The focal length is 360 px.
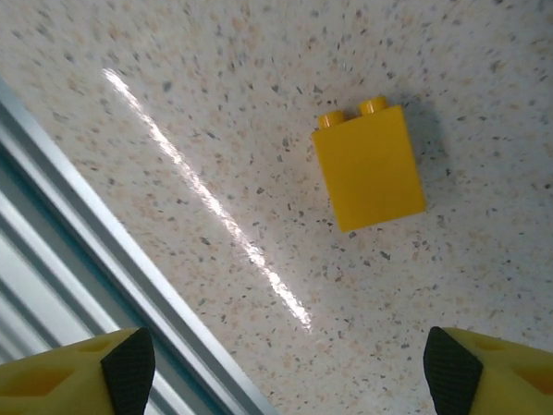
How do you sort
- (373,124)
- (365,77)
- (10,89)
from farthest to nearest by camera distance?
(10,89) > (365,77) > (373,124)

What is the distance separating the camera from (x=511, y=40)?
13.7 cm

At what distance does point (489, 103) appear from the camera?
143 mm

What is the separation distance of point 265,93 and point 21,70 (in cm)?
11.6

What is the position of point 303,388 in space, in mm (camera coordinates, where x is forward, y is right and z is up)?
(189, 14, -96)

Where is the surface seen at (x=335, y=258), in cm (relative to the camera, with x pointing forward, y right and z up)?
(16.9, 2.7, -2.4)

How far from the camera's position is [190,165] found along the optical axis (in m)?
0.169

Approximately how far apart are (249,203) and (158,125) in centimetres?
5.5

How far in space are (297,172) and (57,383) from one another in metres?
0.117

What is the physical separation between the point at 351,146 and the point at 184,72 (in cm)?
8.4

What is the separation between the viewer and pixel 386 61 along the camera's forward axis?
14.5 cm

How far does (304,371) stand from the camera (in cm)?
18.6

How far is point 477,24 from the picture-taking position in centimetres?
13.7

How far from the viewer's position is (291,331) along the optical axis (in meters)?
0.181

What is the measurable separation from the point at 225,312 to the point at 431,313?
101mm

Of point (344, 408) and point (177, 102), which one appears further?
point (344, 408)

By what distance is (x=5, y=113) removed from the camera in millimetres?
180

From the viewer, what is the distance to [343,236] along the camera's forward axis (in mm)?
166

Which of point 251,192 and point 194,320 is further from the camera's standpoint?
point 194,320

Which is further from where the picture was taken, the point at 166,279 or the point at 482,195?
the point at 166,279

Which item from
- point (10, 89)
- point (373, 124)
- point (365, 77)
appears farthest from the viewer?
point (10, 89)

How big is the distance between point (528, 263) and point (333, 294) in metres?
0.087

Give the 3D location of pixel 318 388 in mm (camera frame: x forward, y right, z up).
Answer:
(187, 22, -95)
